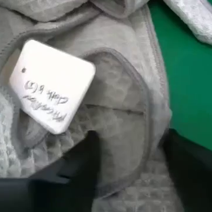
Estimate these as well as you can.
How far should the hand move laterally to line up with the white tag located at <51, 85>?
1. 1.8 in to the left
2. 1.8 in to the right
1
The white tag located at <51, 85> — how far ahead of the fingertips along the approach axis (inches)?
0.3 in
